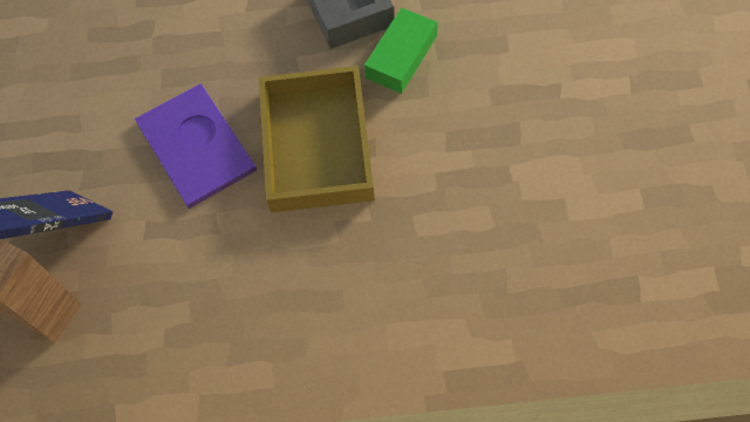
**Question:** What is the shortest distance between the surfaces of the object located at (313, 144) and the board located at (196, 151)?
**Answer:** 11 mm

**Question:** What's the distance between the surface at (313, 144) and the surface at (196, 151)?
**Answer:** 122 mm

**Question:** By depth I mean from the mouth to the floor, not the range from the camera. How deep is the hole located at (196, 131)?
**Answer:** 4 mm

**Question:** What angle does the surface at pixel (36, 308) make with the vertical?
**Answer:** 0 deg

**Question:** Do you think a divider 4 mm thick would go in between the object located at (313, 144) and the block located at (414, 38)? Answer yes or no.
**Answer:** yes

